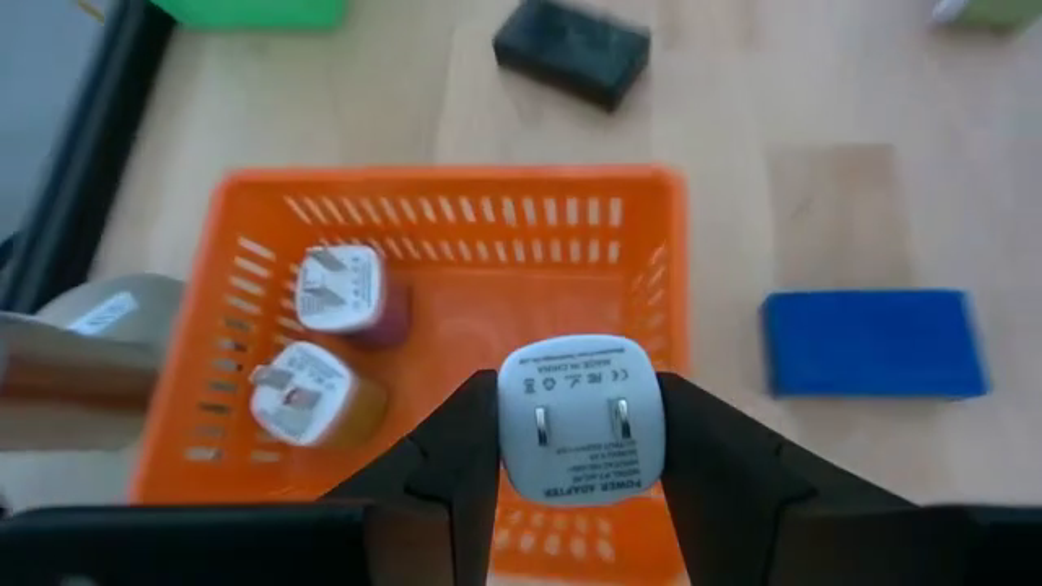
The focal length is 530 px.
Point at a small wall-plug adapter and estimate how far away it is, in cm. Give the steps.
Pixel: (580, 419)
Edge pixels: (578, 336), (584, 504)
Apparent size = √((584 - 578)² + (504 - 336)²) = 168 px
True size ≈ 3.0 cm
Distance from the camera = focal length × true size / apparent size = 530 × 3.0 / 168 = 9.5 cm
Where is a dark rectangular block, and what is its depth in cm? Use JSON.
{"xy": [572, 52], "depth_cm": 20.8}
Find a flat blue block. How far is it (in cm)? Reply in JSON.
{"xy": [875, 344], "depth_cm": 16.0}
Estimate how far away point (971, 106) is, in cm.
19.5
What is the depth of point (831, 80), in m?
0.207
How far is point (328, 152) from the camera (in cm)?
23.3
